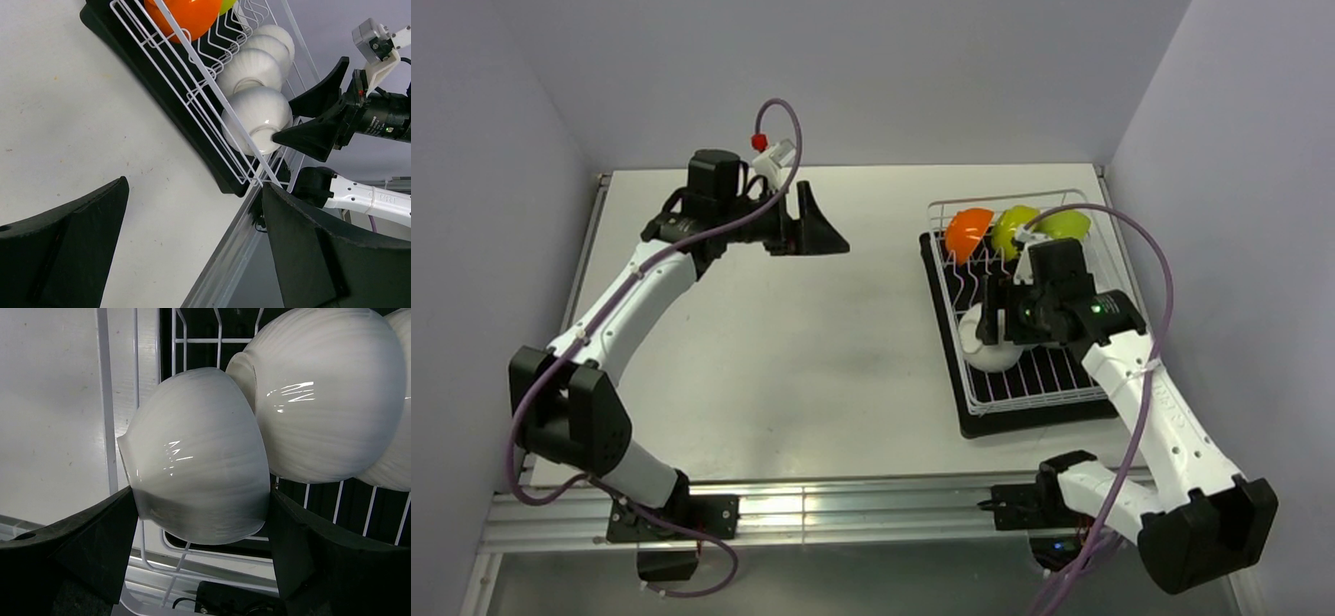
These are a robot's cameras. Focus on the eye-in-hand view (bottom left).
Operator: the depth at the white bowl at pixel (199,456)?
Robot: 12.2 centimetres
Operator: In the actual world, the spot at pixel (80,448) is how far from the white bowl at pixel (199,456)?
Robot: 27.3 centimetres
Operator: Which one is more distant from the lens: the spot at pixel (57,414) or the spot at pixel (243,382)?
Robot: The spot at pixel (57,414)
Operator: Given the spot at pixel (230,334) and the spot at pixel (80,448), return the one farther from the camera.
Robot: The spot at pixel (80,448)
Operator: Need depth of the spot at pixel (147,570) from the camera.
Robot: 36.6 centimetres
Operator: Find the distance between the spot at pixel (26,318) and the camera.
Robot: 30.3 centimetres
